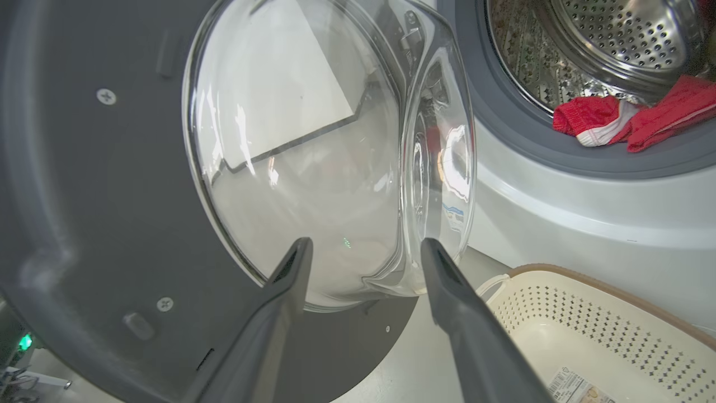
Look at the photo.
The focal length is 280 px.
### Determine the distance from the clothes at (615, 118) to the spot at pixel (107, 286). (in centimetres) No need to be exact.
Approximately 49 centimetres.

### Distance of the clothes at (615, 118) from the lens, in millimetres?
Approximately 318 millimetres.

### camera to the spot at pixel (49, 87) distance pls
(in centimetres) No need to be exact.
Approximately 12 centimetres.

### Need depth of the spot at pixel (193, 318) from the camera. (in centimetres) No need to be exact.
Approximately 15 centimetres.

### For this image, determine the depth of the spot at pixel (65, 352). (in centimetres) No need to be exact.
Approximately 12 centimetres.

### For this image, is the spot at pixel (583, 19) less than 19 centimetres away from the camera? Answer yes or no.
No.

